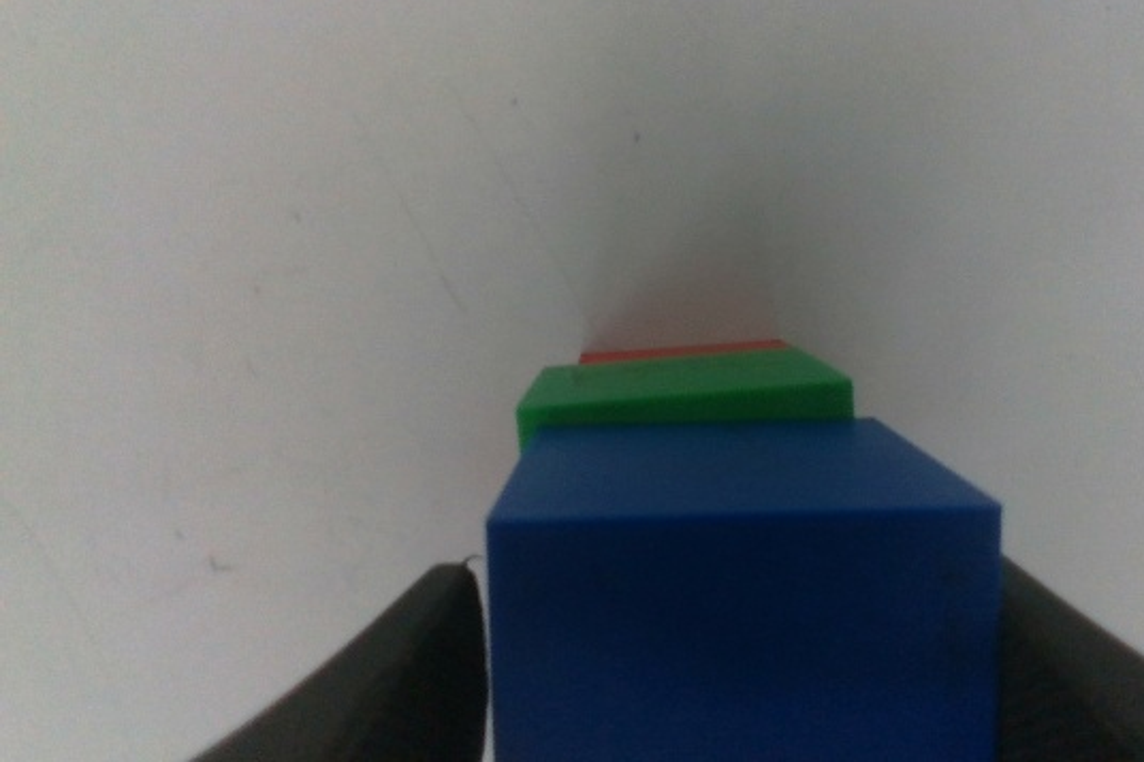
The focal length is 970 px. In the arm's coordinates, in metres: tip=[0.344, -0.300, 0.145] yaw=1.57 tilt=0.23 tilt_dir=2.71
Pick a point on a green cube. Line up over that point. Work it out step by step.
Green cube: at (775, 385)
Going straight down, the gripper lands at: (714, 629)
Gap right in the image ≈ 0.019 m
Gap up in the image ≈ 0.021 m
Image right, in the arm's axes = (cos(yaw), sin(yaw)) = (cos(1.57), sin(1.57)) = (0.001, 1.000)
Image up, in the arm's axes = (-sin(yaw), cos(yaw)) = (-1.000, 0.001)
Move = gap right * image right + gap up * image up = 0.019 * (0.001, 1.000) + 0.021 * (-1.000, 0.001) = (-0.021, 0.019) m
Goal = tip + move = (0.344, -0.300) + (-0.021, 0.019) = (0.323, -0.281) m
Length of the move = sqrt((-0.021)^2 + 0.019^2) = 0.028 m
Already lined up (within 0.02 m)? 0.028 >= 0.02, so no
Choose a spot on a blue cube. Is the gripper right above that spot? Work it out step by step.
Blue cube: at (748, 566)
Going straight down, the gripper lands at: (714, 629)
Gap right in the image ≈ 0.002 m
Gap up in the image ≈ 0.015 m
Image right, in the arm's axes = (cos(yaw), sin(yaw)) = (cos(1.57), sin(1.57)) = (0.001, 1.000)
Image up, in the arm's axes = (-sin(yaw), cos(yaw)) = (-1.000, 0.001)
Move = gap right * image right + gap up * image up = 0.002 * (0.001, 1.000) + 0.015 * (-1.000, 0.001) = (-0.015, 0.002) m
Goal = tip + move = (0.344, -0.300) + (-0.015, 0.002) = (0.329, -0.298) m
Length of the move = sqrt((-0.015)^2 + 0.002^2) = 0.015 m
Lined up (within 0.02 m)? 0.015 < 0.02, so yes
